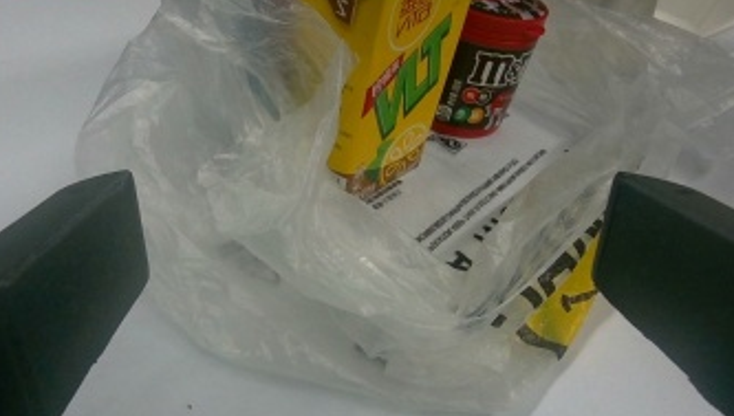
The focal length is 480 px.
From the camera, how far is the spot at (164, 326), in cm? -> It's roughly 16.7 centimeters from the lens.
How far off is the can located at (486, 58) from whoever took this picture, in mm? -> It's about 257 millimeters away.
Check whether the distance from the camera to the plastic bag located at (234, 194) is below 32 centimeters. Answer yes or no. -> Yes
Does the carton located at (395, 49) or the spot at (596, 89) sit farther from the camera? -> The spot at (596, 89) is further.
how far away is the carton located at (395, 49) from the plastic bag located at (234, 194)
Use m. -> It comes to 0.089 meters.
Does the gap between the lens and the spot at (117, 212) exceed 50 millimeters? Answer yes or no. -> Yes
